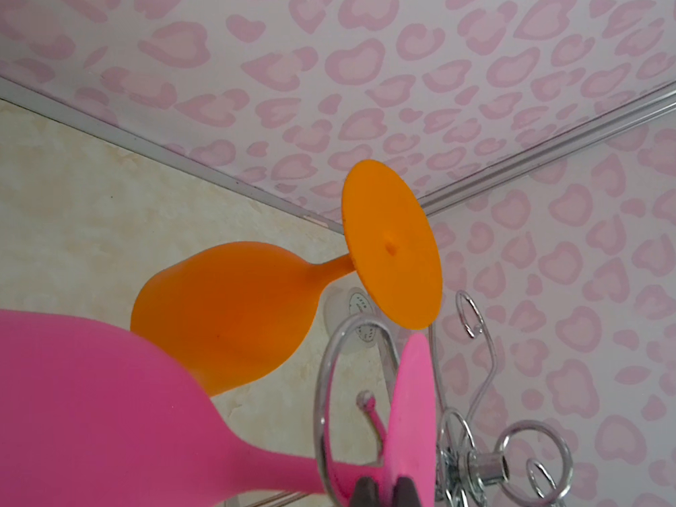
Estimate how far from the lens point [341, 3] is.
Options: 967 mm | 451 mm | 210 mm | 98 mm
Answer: 451 mm
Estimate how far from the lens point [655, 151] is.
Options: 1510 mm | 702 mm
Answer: 702 mm
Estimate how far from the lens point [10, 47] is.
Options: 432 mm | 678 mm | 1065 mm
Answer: 432 mm
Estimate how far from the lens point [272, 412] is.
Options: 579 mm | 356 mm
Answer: 579 mm
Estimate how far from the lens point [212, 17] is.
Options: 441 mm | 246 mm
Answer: 441 mm
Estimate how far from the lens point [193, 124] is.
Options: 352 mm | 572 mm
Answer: 572 mm
